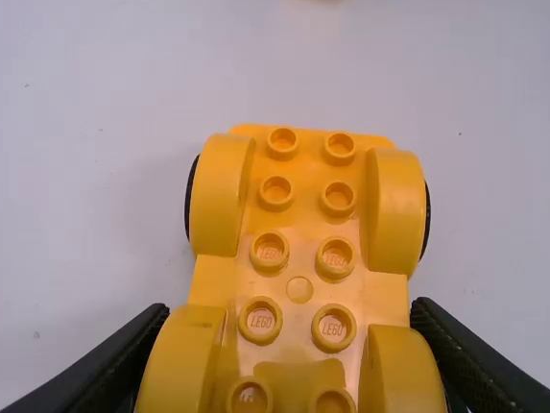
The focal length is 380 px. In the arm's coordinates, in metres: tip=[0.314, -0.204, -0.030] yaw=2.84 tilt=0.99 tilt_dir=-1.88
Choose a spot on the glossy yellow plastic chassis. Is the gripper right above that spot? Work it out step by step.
Glossy yellow plastic chassis: pixel (298, 263)
Spot straight below the gripper: (289, 322)
Gap right in the picture ≈ 0.002 m
Gap up in the picture ≈ 0.009 m
Picture right, in the arm's axes = (cos(yaw), sin(yaw)) = (cos(2.84), sin(2.84)) = (-0.955, 0.297)
Picture up, in the arm's axes = (-sin(yaw), cos(yaw)) = (-0.297, -0.955)
Move = gap right × picture right + gap up × picture up = 0.002 × (-0.955, 0.297) + 0.009 × (-0.297, -0.955) = (-0.005, -0.008) m
Target = tip + move = (0.314, -0.204) + (-0.005, -0.008) = (0.309, -0.212) m
Length of the move = √((-0.005)² + (-0.008)²) = 0.009 m
Lined up (within 0.02 m)? 0.009 < 0.02, so yes
